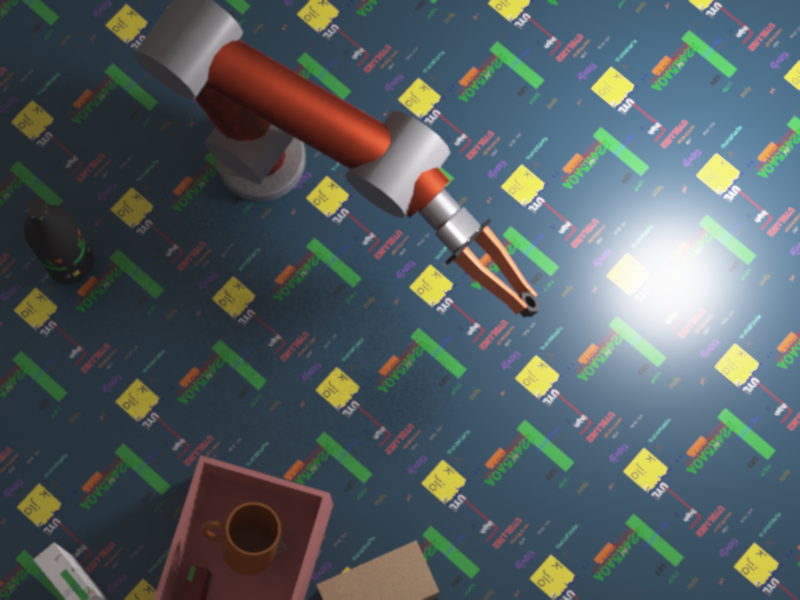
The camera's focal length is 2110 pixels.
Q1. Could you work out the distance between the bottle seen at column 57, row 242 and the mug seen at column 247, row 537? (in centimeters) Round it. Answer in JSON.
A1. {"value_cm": 52}

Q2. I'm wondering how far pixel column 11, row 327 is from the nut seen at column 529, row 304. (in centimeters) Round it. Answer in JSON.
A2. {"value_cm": 82}

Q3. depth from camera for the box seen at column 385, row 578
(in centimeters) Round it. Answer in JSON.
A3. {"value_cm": 312}

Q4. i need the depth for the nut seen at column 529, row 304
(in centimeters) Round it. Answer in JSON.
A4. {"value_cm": 311}

